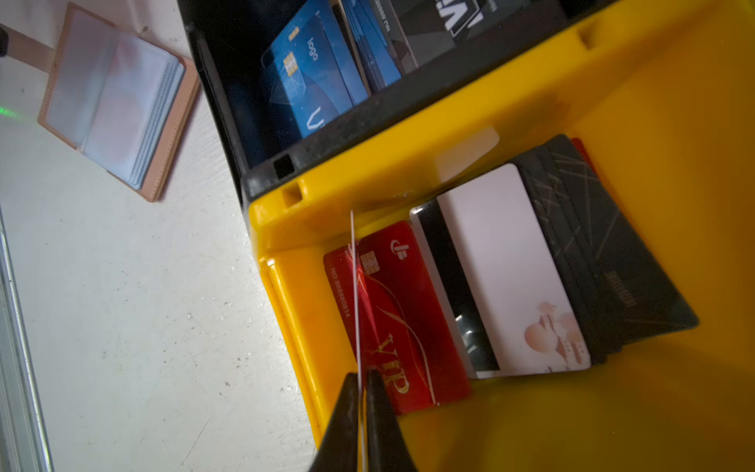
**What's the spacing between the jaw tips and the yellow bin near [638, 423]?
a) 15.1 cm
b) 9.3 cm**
b

